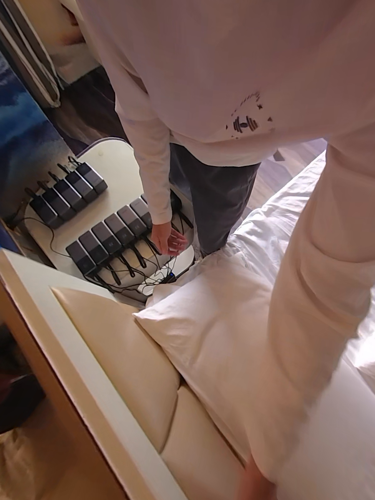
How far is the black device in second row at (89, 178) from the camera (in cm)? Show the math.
Edge pixels: (79, 162), (104, 191)
True size ≈ 15.1 cm
Size in pixels = sqrt((104 - 79)^2 + (191 - 162)^2) = 38 px
Focal length ≈ 220 px
Distance from the camera = focal length * true size / size in pixels = 220 * 15.1 / 38 = 87.4 cm
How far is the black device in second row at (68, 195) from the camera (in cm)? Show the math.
Edge pixels: (57, 181), (82, 209)
True size ≈ 14.5 cm
Size in pixels = sqrt((82 - 57)^2 + (209 - 181)^2) = 38 px
Distance from the camera = focal length * true size / size in pixels = 220 * 14.5 / 38 = 83.9 cm
